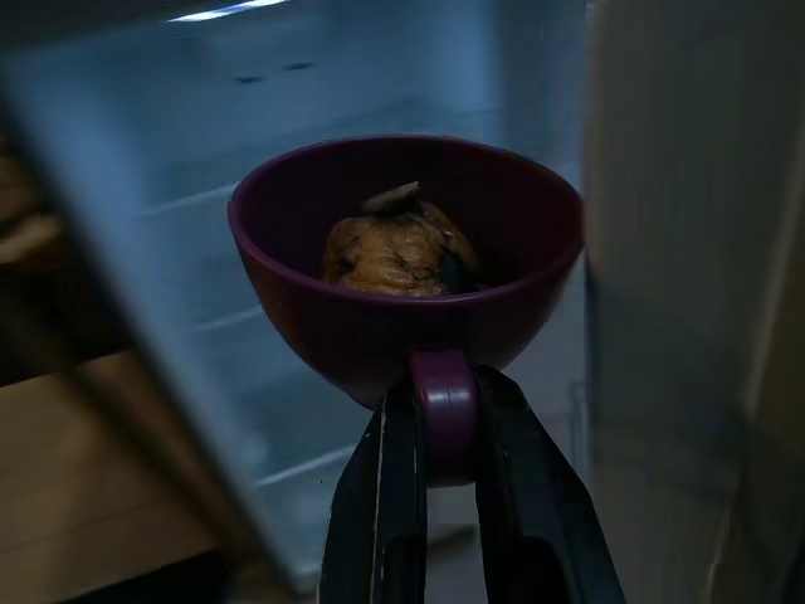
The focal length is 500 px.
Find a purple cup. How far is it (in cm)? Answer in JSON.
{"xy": [370, 340], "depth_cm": 10.7}
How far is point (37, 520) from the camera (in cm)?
88.6
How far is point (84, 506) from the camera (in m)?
0.893
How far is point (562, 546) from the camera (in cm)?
6.3
